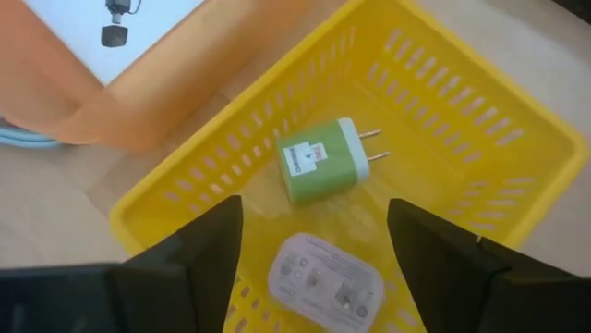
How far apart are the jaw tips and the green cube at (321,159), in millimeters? Approx. 45 mm
